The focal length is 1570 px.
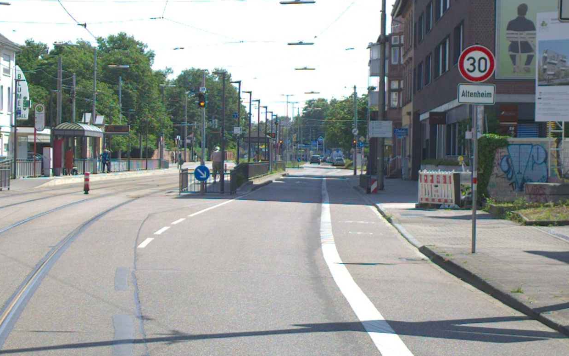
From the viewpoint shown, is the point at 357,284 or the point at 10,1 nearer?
the point at 357,284

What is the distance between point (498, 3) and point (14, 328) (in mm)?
51375

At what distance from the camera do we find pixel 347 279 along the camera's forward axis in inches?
802

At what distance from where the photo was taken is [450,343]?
13.4 metres

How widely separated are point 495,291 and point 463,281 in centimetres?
151

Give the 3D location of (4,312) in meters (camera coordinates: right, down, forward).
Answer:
(-2.65, 1.26, 14.83)

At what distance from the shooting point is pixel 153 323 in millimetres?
14265

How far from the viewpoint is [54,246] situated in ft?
82.3

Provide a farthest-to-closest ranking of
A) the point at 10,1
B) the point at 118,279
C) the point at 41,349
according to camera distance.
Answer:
the point at 10,1 → the point at 118,279 → the point at 41,349

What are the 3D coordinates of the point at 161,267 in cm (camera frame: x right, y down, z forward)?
(-167, 121, 2133)

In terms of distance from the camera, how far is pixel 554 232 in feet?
109

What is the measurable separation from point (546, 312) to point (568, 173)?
97.3 ft

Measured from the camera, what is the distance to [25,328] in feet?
44.1

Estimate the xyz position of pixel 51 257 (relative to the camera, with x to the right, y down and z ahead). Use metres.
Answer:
(-3.37, 1.13, 22.62)

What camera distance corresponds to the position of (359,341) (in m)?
13.3

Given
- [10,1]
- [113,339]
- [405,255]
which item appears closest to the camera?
[113,339]

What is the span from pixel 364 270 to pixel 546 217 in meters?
15.2

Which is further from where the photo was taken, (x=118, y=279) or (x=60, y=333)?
(x=118, y=279)

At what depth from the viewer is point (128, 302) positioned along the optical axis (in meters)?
16.2

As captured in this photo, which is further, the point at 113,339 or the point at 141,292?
the point at 141,292

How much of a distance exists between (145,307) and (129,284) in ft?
8.67

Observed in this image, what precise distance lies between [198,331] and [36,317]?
5.80ft

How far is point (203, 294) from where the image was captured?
17.0 m
